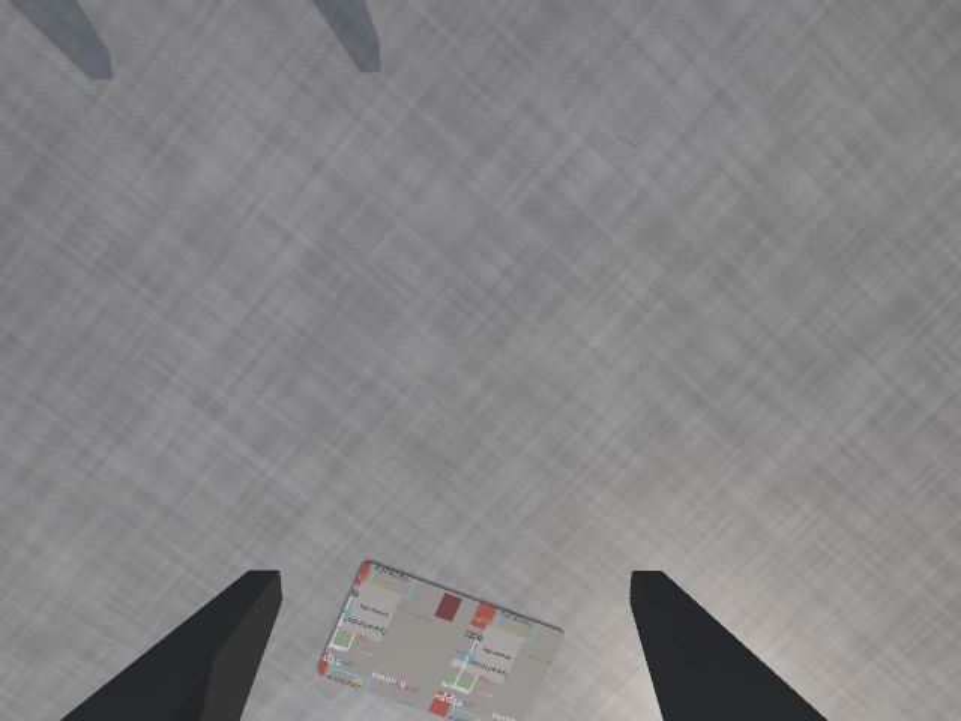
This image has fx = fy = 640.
- how far do the fingers have to go forward to get to the card
Measure in centimetres. Number only.
= 9.9
- What's the left-right separation from the fingertips to the card (centimetres)? Number only. Count right as positive.
= -1.1
- To point directly at the card, which way does the arm need to shift in the wrist camera view, upward or downward?
= down
